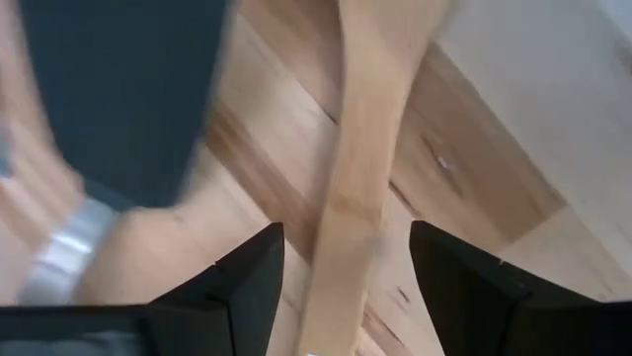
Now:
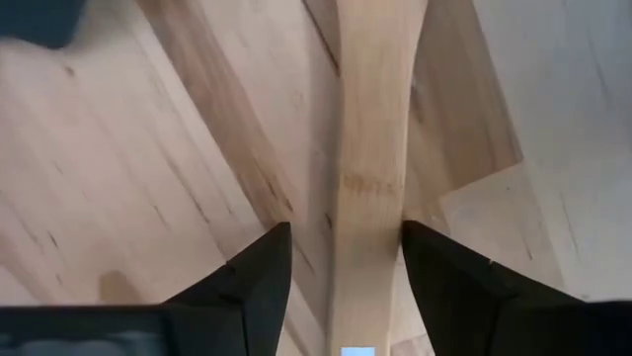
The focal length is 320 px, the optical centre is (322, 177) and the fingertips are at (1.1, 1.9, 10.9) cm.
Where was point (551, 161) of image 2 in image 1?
[600, 200]
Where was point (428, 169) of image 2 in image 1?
[478, 231]
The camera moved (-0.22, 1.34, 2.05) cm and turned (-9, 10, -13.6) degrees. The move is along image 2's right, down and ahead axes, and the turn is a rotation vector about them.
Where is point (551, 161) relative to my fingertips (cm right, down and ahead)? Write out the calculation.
Match in image 1: (600, 200)
Lens distortion: small
Corrected for the turn = (600, 200) rotated by (9, -10, 13.6) degrees = (506, 201)
Shift in x = 506 - 551 = -45 px
Pixels from centre = 506 - 322 = 184 px
Depth = (focal length * move right - pixels from centre * move ahead) / shift = (320 * (-0.22) - 184 * 2.05) / (-45) = (-70.4 - 377.2) / (-45) = -447.6 / (-45) = 9.9 cm
Right of the camera = (x - centre x) * depth / focal length = (551 - 322) * 9.9 / 320 = 7.1 cm
Down from the camera = (y - centre y) * depth / focal length = (161 - 177) * 9.9 / 320 = -0.5 cm
From the fingertips = (right, down, depth) - fingertips = (7.1, -0.5, 9.9) - (1.1, 1.9, 10.9) = (6.0, -2.4, -1.0) cm
Is that point where the fingertips would close? no
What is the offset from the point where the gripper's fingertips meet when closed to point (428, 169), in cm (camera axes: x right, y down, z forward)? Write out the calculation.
Match in image 1: (478, 231)
Lens distortion: small
Corrected for the turn = (478, 231) rotated by (9, -10, 13.6) degrees = (402, 205)
Shift in y = 205 - 169 = 36 px
Pixels from centre = 205 - 177 = 28 px
Depth = (focal length * move down - pixels from centre * move ahead) / shift = (320 * 1.34 - 28 * 2.05) / 36 = (428.8 - 57.4) / 36 = 371.4 / 36 = 10.3 cm
Right of the camera = (x - centre x) * depth / focal length = (428 - 322) * 10.3 / 320 = 3.4 cm
Down from the camera = (y - centre y) * depth / focal length = (169 - 177) * 10.3 / 320 = -0.3 cm
From the fingertips = (right, down, depth) - fingertips = (3.4, -0.3, 10.3) - (1.1, 1.9, 10.9) = (2.3, -2.2, -0.6) cm
Is that point where the fingertips would close? no
